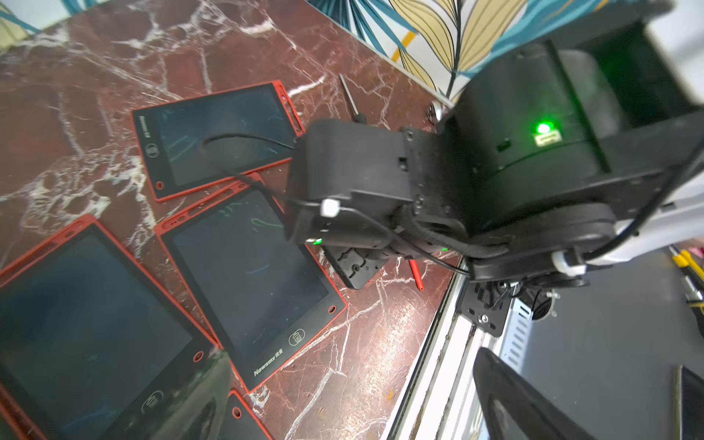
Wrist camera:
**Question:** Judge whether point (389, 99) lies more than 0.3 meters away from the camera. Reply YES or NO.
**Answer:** YES

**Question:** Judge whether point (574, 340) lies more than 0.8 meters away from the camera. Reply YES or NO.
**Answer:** NO

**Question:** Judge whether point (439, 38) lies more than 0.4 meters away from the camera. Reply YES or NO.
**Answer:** YES

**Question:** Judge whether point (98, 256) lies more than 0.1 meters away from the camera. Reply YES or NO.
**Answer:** YES

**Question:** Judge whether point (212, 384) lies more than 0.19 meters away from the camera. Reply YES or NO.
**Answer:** NO

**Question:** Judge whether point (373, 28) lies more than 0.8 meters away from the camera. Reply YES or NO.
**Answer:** NO

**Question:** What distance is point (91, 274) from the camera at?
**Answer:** around 0.279 meters

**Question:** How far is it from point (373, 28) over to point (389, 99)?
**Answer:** around 0.200 meters

